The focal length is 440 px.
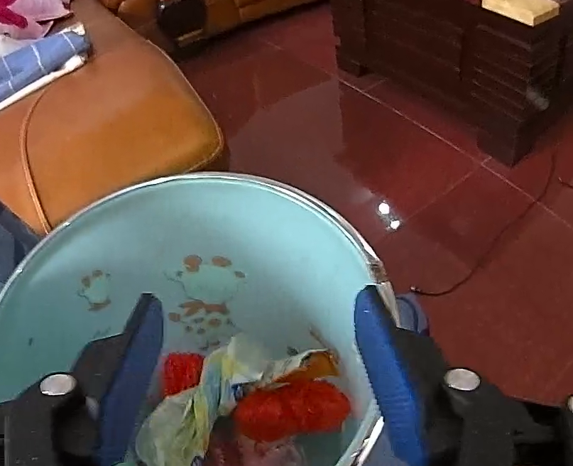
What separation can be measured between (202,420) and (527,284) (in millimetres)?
789

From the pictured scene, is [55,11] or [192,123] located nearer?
[192,123]

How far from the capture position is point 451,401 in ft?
0.242

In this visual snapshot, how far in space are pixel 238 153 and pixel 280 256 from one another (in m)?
1.035

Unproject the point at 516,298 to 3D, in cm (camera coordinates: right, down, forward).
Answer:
(48.7, 14.8, 83.4)

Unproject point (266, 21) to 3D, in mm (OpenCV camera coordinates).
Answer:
(-83, -982, 1884)

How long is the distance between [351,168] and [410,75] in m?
0.358

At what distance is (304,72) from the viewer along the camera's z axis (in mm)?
1530

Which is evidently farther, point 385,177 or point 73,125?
point 385,177

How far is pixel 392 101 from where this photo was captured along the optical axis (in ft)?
4.366

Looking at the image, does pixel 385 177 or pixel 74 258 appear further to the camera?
pixel 385 177

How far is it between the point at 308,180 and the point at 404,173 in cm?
25.6

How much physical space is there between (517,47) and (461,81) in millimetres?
227

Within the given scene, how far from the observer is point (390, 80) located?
55.35 inches

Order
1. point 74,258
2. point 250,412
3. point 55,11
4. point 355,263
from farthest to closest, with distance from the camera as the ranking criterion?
point 55,11
point 250,412
point 74,258
point 355,263

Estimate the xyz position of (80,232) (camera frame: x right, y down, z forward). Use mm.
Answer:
(-131, 2, 260)

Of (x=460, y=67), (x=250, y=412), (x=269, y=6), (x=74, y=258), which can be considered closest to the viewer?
(x=74, y=258)

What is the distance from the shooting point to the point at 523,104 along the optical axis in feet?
3.013

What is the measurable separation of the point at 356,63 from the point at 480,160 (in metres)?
0.567

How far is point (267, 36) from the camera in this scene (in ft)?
5.834

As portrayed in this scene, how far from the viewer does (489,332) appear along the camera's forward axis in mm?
801

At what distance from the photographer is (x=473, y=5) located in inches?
33.69

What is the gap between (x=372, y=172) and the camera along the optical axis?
114.6 cm
